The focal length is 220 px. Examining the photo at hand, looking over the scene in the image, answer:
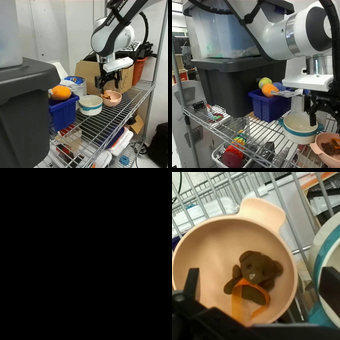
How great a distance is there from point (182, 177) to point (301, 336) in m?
0.947

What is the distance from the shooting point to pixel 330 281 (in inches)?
6.13

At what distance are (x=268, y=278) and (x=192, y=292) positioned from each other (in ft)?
0.374

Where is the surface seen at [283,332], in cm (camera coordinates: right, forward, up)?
(1.1, 9.5, -3.2)

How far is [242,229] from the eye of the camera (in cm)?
21.5

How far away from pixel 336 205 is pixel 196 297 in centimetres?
52.2

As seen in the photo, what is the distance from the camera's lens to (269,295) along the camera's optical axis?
229 mm

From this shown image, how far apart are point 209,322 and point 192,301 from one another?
2.6 cm

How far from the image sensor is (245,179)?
80.0 cm

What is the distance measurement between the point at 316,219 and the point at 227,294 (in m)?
0.433

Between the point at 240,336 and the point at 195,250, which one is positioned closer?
the point at 240,336

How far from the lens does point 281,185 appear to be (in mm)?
617

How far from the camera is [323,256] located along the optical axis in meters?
0.198

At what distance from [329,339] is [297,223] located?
0.567m

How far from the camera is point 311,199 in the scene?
1.952 feet

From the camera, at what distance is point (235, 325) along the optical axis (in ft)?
0.284

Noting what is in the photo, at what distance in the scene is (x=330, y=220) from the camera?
225 millimetres

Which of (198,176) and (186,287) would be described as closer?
(186,287)

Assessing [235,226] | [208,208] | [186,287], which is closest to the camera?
[186,287]

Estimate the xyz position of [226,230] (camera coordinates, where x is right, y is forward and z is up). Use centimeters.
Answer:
(-2.9, 21.6, 2.6)

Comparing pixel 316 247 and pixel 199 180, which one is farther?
pixel 199 180

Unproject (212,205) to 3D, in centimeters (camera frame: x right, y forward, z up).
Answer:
(-13.2, 65.5, 15.4)

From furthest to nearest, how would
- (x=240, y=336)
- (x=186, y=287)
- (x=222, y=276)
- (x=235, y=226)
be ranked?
(x=222, y=276), (x=235, y=226), (x=186, y=287), (x=240, y=336)
